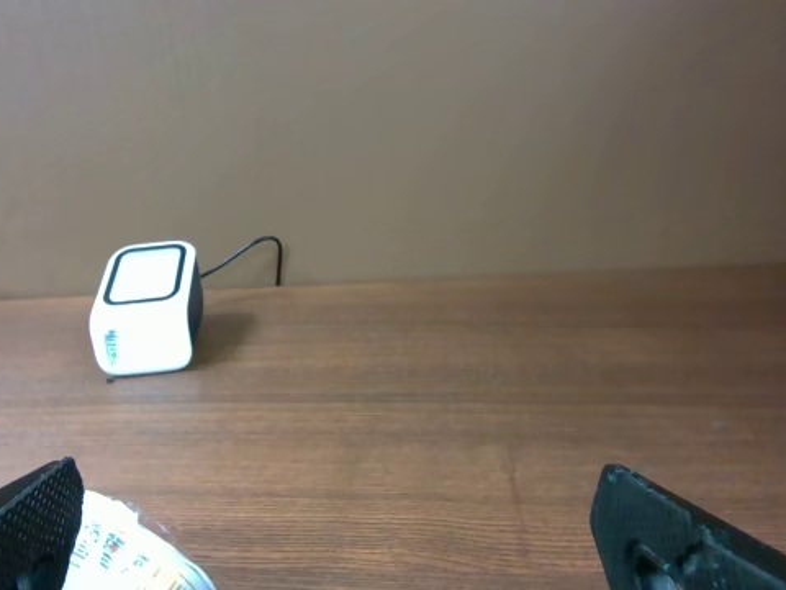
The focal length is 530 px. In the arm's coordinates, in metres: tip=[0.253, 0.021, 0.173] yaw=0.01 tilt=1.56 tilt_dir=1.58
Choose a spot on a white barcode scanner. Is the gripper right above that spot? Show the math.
White barcode scanner: at (148, 312)
Where the gripper would land: below the picture
Error right in the picture ≈ -0.182 m
Error up in the picture ≈ 0.348 m
Picture right, in the arm's axes = (cos(yaw), sin(yaw)) = (cos(0.01), sin(0.01)) = (1.000, 0.010)
Picture up, in the arm's axes = (-sin(yaw), cos(yaw)) = (-0.010, 1.000)
Move = error right × picture right + error up × picture up = -0.182 × (1.000, 0.010) + 0.348 × (-0.010, 1.000) = (-0.185, 0.346) m
Target = tip + move = (0.253, 0.021) + (-0.185, 0.346) = (0.068, 0.367) m
Length of the move = √((-0.185)² + 0.346²) = 0.392 m
Lined up (within 0.02 m)? 0.392 ≥ 0.02, so no
